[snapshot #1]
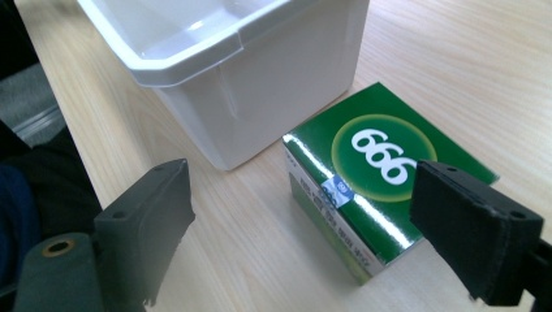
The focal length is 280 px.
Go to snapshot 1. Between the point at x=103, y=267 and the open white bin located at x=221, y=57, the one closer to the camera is the point at x=103, y=267.
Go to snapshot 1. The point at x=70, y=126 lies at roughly 299 mm from the camera.
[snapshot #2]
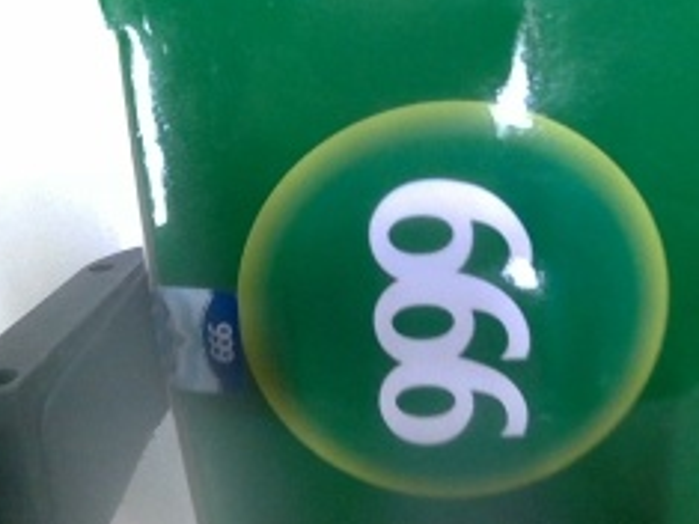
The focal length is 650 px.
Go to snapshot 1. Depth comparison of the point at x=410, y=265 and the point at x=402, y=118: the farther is the point at x=410, y=265.
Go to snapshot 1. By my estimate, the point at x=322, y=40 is 192 mm from the camera.
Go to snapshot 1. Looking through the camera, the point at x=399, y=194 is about 139 mm away.
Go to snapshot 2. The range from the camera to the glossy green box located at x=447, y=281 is 74 mm.
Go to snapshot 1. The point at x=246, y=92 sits 180 mm from the camera.
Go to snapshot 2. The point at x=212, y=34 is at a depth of 69 mm.
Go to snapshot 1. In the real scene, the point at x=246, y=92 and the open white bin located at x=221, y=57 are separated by 40 mm, point to point.
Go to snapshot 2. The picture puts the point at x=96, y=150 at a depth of 168 mm.
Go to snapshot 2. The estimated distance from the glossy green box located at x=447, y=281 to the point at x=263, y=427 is 30 mm.
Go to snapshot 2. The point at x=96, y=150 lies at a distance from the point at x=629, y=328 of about 139 mm.
